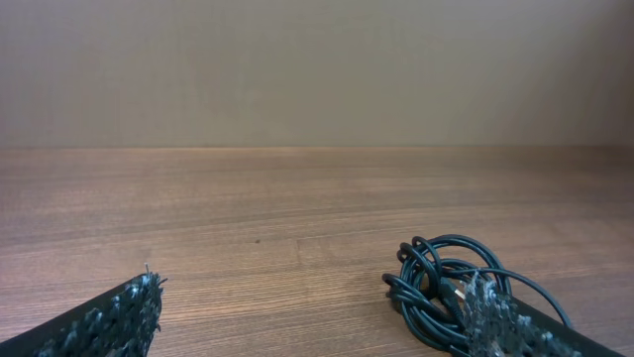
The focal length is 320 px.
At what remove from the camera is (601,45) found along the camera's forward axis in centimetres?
68.2

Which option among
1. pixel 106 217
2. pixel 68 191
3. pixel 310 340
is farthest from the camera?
pixel 68 191

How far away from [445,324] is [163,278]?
10.63 inches

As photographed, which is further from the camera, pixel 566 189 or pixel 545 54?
pixel 545 54

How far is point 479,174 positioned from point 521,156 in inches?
7.24

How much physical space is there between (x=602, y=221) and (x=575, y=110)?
38.4 centimetres

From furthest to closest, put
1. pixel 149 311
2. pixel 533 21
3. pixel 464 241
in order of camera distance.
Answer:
pixel 533 21 > pixel 464 241 > pixel 149 311

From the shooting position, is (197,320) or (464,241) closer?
(197,320)

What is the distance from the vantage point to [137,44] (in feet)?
1.646

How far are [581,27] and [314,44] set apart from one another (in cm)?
55.8

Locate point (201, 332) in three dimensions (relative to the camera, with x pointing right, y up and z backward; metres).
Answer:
(-0.099, -0.131, -0.273)

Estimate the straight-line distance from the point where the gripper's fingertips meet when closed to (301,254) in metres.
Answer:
0.280

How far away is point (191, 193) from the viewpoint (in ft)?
1.504

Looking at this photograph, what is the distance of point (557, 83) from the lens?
0.706 m

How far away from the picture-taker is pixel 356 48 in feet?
1.896

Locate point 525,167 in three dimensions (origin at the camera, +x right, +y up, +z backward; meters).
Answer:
(0.427, 0.025, -0.655)

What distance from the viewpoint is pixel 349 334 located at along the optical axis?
28.5 centimetres

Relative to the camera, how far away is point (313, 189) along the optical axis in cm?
49.8

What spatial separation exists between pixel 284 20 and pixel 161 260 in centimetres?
41.4

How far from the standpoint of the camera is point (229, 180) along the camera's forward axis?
49.9cm

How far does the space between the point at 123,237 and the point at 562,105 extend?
90.5 cm

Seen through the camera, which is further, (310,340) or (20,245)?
(20,245)

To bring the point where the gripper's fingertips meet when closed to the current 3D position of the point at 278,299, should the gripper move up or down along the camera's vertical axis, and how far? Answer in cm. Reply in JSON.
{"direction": "down", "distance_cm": 8.3}

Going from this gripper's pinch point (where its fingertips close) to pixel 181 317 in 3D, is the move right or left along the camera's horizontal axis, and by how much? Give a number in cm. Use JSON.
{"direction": "left", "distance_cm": 11.9}

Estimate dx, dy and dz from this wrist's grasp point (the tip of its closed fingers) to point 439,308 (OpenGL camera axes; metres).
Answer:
(0.110, -0.082, -0.191)

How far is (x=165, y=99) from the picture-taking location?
55.1cm

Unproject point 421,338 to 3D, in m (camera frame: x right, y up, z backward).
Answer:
(0.092, -0.140, -0.282)
